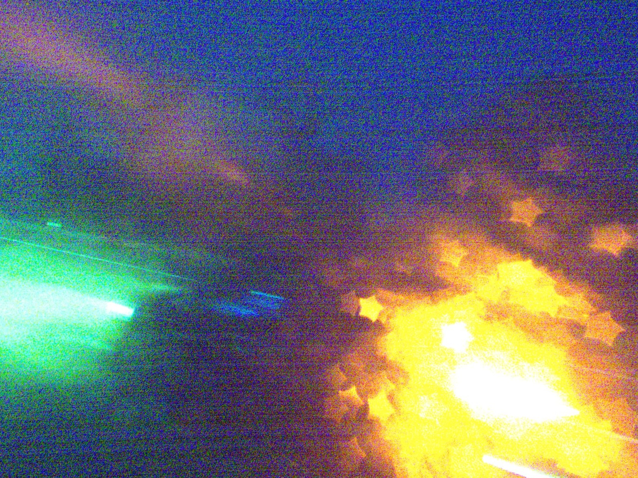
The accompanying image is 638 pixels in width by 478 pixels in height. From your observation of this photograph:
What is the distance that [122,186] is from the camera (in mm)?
51620

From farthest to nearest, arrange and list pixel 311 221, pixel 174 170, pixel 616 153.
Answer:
pixel 174 170 > pixel 311 221 > pixel 616 153

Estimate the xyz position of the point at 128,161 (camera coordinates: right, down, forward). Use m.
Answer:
(-25.30, -9.85, 51.97)

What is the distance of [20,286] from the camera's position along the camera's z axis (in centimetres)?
800

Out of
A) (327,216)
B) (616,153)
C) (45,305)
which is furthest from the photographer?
(327,216)

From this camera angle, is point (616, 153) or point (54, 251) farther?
point (54, 251)

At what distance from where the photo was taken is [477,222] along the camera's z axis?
1.32 meters

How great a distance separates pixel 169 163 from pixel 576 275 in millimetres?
45343

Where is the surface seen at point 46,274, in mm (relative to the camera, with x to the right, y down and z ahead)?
(-7024, 874, 9972)

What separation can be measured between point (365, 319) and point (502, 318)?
167 cm

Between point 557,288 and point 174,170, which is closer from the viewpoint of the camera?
point 557,288

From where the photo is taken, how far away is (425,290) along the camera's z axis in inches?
82.4

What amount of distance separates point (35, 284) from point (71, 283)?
0.98 meters

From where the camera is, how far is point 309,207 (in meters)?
29.5

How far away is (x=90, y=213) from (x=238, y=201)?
63.4 ft

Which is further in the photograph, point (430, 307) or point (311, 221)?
point (311, 221)

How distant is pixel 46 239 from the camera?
23138 mm

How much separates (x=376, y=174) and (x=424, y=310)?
3126 centimetres

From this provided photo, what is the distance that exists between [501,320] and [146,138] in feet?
190

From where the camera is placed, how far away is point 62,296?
745cm

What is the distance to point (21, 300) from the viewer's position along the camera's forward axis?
6615mm

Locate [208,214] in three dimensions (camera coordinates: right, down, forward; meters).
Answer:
(-10.07, -2.17, 35.76)

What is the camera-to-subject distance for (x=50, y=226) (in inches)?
947
